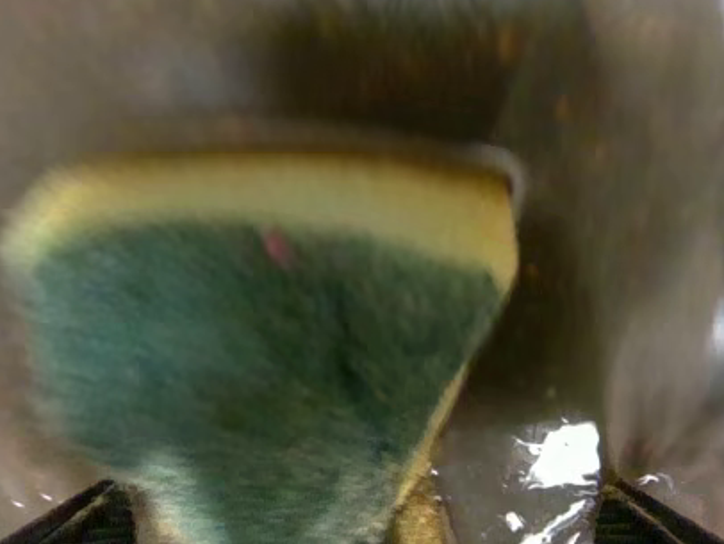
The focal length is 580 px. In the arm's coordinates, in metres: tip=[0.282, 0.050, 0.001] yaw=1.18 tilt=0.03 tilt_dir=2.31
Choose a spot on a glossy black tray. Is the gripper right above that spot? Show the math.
Glossy black tray: at (689, 248)
Spot straight below the gripper: (360, 495)
Gap right in the picture ≈ 0.046 m
Gap up in the picture ≈ 0.044 m
Picture right, in the arm's axes = (cos(yaw), sin(yaw)) = (cos(1.18), sin(1.18)) = (0.381, 0.925)
Picture up, in the arm's axes = (-sin(yaw), cos(yaw)) = (-0.925, 0.381)
Move = gap right × picture right + gap up × picture up = 0.046 × (0.381, 0.925) + 0.044 × (-0.925, 0.381) = (-0.023, 0.059) m
New position = tip + move = (0.282, 0.050) + (-0.023, 0.059) = (0.259, 0.109) m
Length of the move = √((-0.023)² + 0.059²) = 0.063 m
Lined up (within 0.02 m)? 0.063 ≥ 0.02, so no
